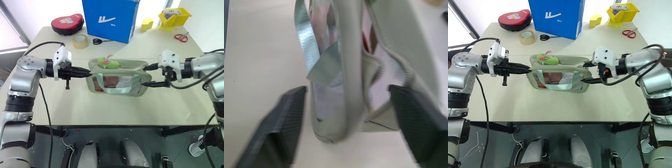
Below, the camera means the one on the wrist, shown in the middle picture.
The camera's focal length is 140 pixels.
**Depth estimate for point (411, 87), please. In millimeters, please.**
approx. 83 mm

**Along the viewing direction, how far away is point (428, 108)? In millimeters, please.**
approx. 63 mm

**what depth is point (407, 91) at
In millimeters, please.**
approx. 78 mm

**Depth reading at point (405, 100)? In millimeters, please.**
approx. 75 mm

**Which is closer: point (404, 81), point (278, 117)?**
point (278, 117)

